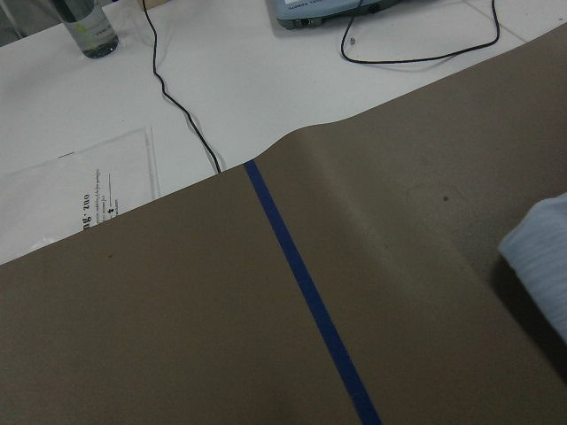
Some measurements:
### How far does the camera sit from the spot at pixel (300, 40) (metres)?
0.643m.

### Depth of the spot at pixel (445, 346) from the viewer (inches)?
I'd estimate 9.7in.

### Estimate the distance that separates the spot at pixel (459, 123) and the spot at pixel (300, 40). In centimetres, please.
Best guess: 37.7cm.

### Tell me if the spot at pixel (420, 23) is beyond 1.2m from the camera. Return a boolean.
False

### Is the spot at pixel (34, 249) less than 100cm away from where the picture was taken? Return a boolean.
True

